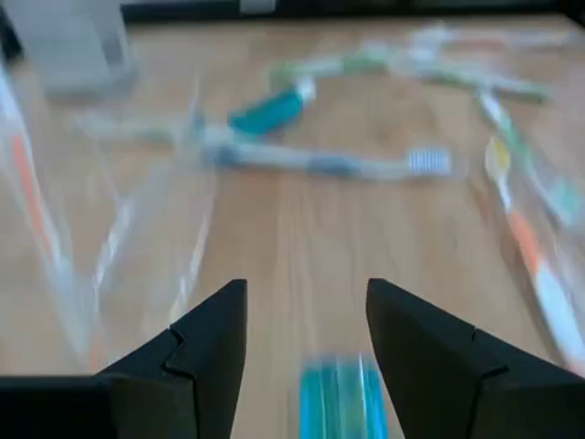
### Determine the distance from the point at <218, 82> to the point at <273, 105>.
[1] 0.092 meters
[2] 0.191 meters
1

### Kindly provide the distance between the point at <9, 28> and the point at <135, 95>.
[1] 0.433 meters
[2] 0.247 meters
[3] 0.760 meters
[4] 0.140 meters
2

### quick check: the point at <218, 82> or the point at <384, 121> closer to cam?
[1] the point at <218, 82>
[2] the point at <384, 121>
2

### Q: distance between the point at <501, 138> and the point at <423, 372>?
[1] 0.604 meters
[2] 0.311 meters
2

